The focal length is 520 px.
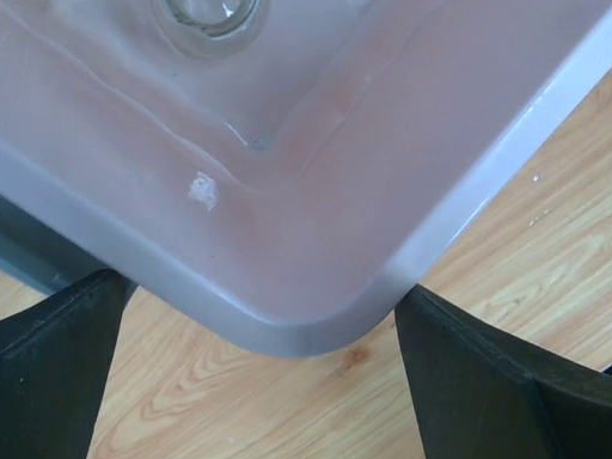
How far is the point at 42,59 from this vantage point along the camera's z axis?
197 millimetres

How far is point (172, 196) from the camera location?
0.541 feet

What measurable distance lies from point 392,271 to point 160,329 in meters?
0.192

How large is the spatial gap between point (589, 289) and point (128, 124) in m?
0.280

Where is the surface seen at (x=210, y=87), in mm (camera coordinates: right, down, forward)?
(-47, -69, 249)

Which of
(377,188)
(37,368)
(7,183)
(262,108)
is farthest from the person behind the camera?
(262,108)

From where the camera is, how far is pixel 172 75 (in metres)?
0.244

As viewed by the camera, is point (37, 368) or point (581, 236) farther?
point (581, 236)

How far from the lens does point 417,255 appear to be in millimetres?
136

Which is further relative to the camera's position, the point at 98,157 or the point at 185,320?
the point at 185,320

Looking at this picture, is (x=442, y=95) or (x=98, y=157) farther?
(x=442, y=95)

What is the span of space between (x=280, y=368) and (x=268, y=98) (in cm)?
15.8

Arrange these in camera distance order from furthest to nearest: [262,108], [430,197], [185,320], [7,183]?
[185,320] > [262,108] > [430,197] > [7,183]

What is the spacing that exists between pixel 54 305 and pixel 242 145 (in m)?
0.162

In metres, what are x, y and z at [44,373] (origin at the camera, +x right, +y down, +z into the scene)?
(-0.050, 0.028, 0.095)

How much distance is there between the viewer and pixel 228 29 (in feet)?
0.788

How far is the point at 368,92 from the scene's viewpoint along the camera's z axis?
23.6 cm

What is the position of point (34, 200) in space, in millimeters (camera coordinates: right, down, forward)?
(-64, -7, 116)

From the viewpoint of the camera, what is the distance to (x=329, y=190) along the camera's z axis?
20.0cm

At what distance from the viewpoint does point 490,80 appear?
0.491 feet

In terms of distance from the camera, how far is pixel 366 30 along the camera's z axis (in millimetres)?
248

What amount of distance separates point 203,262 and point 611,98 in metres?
0.255

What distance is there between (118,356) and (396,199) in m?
0.211
